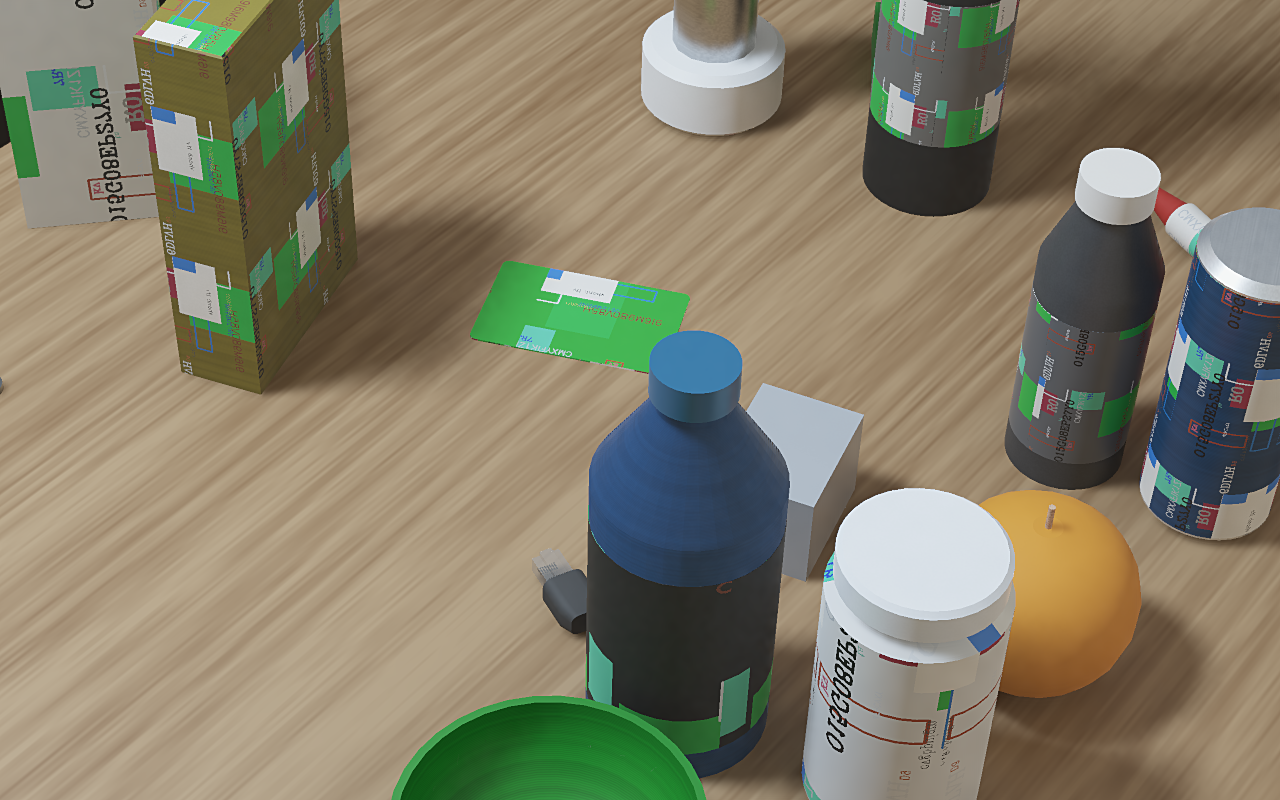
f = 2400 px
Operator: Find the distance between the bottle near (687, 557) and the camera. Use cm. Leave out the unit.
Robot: 78.3
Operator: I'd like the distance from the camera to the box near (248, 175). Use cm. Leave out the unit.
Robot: 93.4
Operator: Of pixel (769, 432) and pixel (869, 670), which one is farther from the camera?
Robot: pixel (769, 432)
